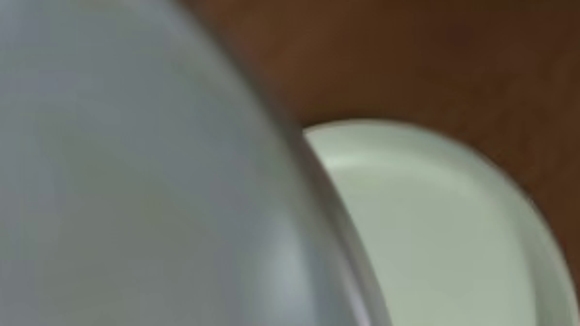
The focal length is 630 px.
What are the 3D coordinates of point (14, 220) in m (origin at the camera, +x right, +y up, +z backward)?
(-0.051, -0.011, -0.130)

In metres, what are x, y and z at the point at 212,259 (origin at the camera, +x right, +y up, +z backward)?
(-0.013, -0.017, -0.111)

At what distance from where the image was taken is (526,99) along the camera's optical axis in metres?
0.255

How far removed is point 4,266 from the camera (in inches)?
5.23

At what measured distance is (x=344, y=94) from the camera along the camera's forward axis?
29.7 centimetres

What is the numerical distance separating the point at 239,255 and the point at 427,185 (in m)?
0.160

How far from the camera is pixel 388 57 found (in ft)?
0.953

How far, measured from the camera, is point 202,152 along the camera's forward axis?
0.356 feet

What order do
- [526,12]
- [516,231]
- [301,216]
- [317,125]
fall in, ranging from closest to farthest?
[301,216]
[516,231]
[526,12]
[317,125]

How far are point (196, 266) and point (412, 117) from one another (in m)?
0.183

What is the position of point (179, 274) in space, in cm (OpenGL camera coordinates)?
(-1.9, -2.0, -11.5)

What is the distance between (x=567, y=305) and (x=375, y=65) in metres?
0.139

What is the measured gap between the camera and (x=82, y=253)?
0.407 ft

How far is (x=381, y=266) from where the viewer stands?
0.852 feet

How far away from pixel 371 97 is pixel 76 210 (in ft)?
0.613

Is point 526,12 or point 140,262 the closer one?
point 140,262

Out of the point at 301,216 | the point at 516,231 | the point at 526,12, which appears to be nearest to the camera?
the point at 301,216

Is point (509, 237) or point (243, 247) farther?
point (509, 237)

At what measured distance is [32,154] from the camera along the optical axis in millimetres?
127

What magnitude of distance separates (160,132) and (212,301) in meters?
0.030

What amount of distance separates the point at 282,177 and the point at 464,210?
16.1 centimetres

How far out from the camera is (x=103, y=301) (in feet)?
0.406
